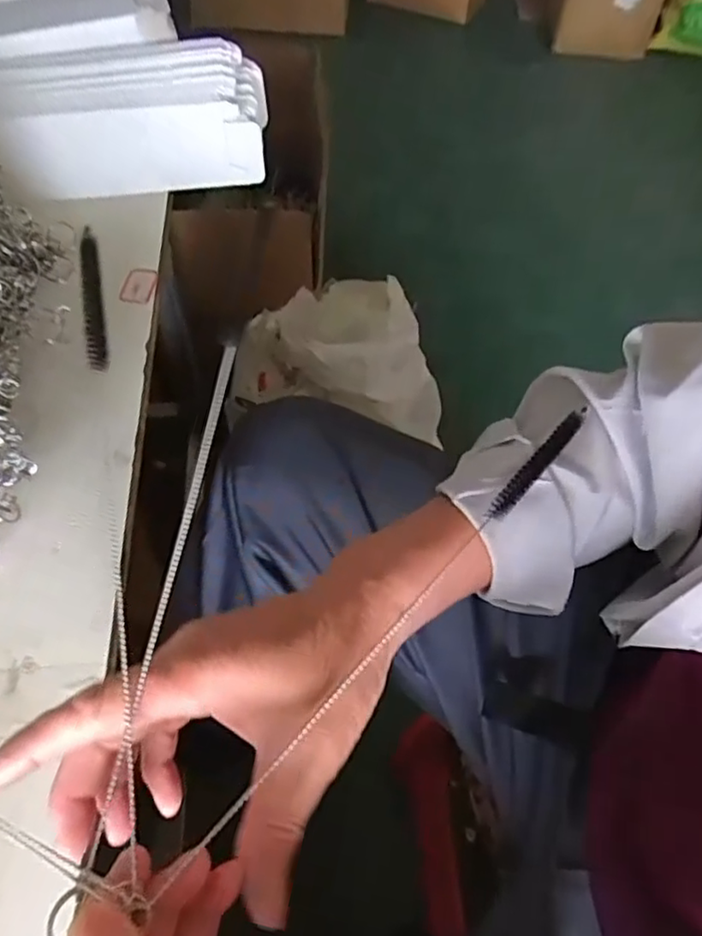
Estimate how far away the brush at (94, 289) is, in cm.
30.7
